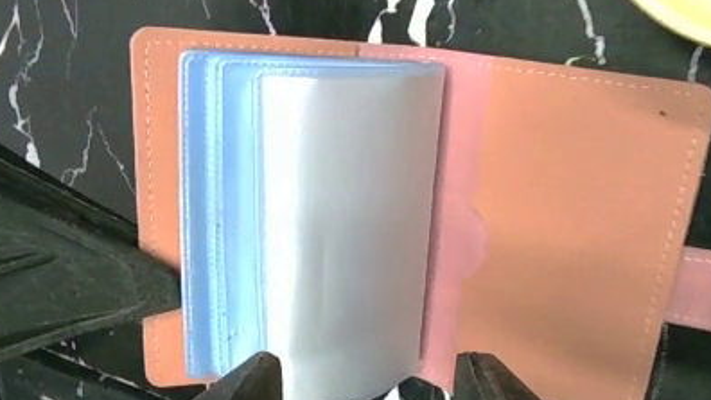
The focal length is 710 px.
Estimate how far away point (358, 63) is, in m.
0.176
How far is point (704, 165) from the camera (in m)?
0.179
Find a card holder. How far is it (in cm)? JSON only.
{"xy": [306, 151], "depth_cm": 17.2}
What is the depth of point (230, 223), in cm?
17.8
